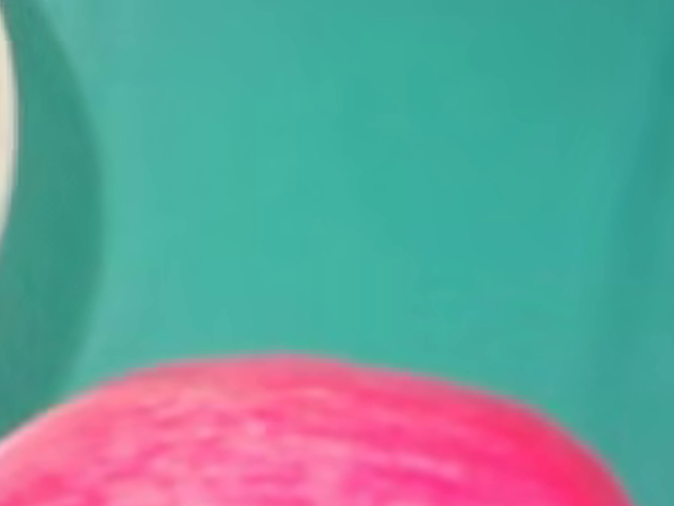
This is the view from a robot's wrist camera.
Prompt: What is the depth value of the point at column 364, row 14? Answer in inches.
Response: It's about 10.3 inches away.

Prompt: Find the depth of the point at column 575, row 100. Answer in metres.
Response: That's 0.257 metres.

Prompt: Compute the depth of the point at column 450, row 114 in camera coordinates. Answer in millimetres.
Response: Looks like 255 millimetres.

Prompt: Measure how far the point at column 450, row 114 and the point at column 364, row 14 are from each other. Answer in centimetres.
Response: Just about 3.1 centimetres.

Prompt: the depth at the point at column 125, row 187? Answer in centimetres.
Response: Around 24.6 centimetres.

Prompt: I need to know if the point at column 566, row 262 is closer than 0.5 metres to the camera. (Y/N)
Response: Y

